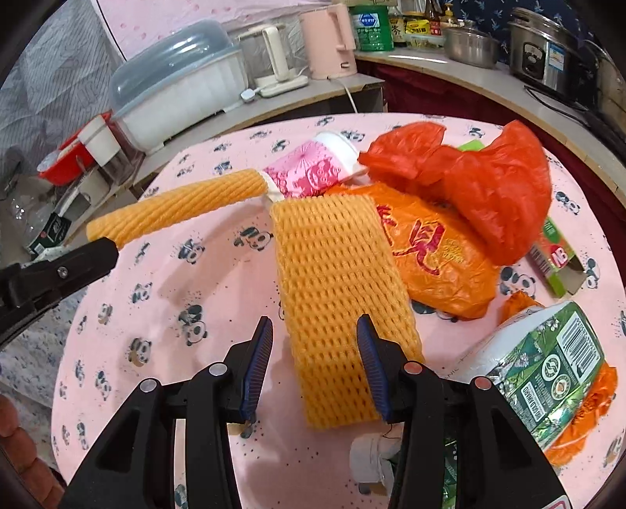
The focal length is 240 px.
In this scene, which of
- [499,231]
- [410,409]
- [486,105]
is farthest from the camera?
[486,105]

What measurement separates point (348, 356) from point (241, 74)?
69.2 cm

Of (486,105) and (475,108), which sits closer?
(486,105)

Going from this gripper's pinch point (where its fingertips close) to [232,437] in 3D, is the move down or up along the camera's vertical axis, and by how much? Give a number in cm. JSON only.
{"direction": "down", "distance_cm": 7.2}

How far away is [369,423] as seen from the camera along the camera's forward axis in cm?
11.0

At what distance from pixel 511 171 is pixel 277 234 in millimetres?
149

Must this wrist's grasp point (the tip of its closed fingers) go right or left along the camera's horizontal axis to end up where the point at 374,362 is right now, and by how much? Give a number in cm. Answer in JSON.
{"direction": "right", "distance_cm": 2.1}

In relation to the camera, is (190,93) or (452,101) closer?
(452,101)

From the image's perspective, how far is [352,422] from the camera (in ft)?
0.334

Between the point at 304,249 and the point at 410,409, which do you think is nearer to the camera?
the point at 410,409

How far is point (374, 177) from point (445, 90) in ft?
1.530

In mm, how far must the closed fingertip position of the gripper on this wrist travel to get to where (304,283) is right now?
26

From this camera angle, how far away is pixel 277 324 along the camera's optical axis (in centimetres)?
15.7

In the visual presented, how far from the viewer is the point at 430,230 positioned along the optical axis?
0.138 meters

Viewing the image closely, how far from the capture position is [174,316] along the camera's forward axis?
0.587ft

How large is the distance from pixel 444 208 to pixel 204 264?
0.200 metres

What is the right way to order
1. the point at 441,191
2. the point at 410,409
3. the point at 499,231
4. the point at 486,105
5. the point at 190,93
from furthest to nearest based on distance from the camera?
the point at 190,93
the point at 486,105
the point at 441,191
the point at 499,231
the point at 410,409

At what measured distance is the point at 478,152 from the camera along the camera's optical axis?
11.4 cm

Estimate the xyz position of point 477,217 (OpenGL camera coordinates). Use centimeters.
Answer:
(9.2, 2.6, -11.4)

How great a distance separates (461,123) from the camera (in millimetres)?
253

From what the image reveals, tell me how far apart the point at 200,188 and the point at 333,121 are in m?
0.253

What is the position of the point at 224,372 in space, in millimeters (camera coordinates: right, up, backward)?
(-32, -38, -75)

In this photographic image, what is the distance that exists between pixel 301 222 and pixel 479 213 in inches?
4.14

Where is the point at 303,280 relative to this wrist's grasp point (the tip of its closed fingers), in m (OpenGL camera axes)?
(-0.007, 0.027, -0.001)

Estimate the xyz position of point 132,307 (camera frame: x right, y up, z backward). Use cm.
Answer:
(-19.2, -4.6, -20.0)

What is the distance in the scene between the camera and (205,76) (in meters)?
0.427

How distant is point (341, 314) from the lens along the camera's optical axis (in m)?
0.122
